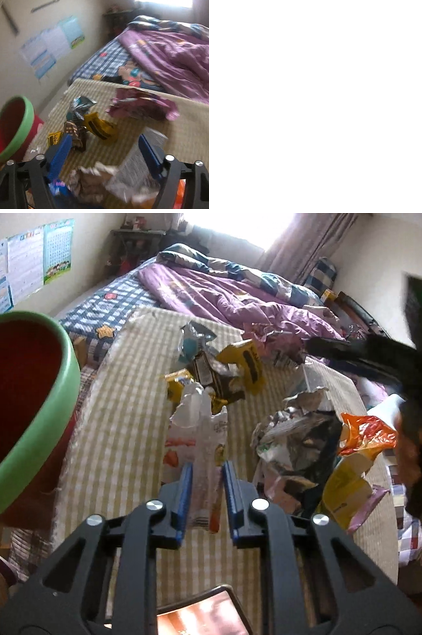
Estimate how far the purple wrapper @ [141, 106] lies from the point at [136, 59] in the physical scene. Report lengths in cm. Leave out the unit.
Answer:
86
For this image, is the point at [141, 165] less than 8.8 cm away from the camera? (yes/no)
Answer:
No
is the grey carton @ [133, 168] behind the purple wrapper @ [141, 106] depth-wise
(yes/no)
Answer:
No
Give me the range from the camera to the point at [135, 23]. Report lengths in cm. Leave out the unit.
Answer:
120
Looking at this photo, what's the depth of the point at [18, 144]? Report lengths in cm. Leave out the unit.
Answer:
21
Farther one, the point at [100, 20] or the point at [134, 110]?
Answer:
point at [100, 20]
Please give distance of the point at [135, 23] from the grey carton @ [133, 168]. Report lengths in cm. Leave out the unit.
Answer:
165
